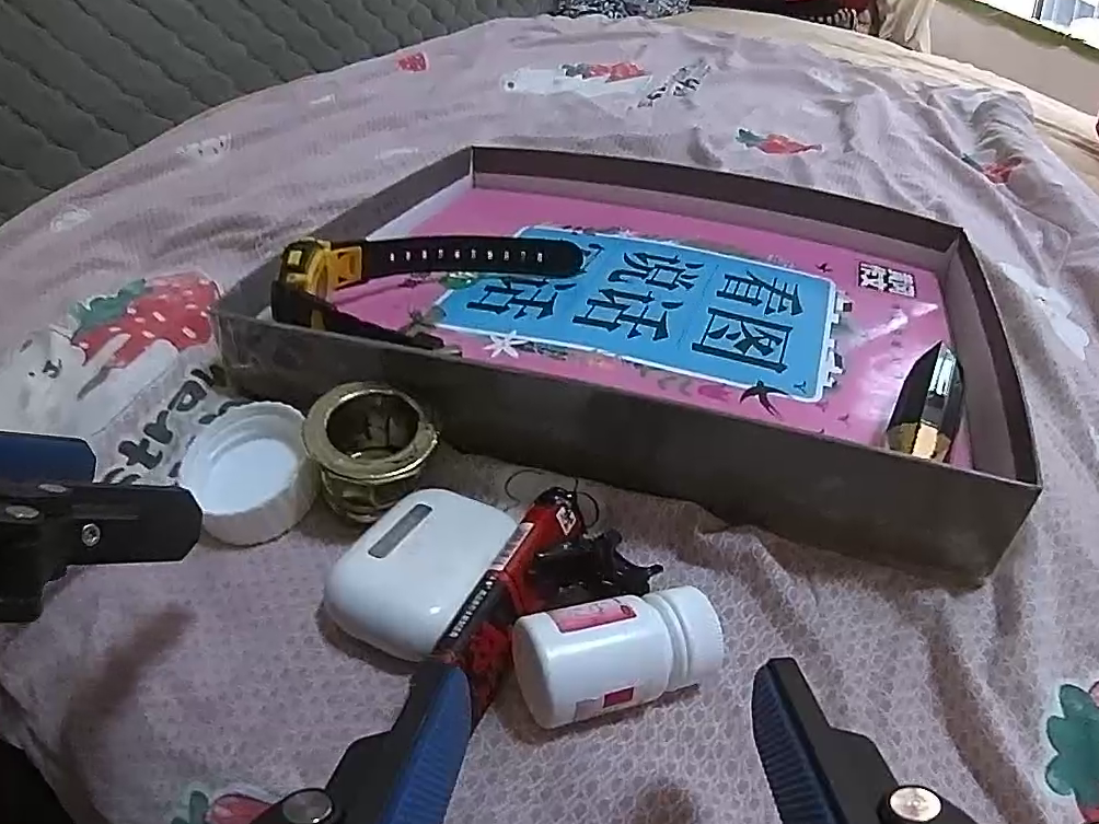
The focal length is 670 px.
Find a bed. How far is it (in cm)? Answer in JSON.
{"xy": [1004, 700], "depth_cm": 16.1}
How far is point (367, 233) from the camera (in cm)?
31.3
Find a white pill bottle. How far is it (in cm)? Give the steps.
Position in the image: (615, 638)
Edge pixels: (517, 677), (723, 636)
Size in pixels = sqrt((723 - 517)^2 + (677 - 636)^2) = 210 px
True size ≈ 5.0 cm
Distance = focal length * true size / size in pixels = 670 * 5.0 / 210 = 16.0 cm
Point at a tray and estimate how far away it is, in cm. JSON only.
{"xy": [731, 463], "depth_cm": 19.3}
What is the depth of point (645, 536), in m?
0.201
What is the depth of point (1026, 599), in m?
0.176
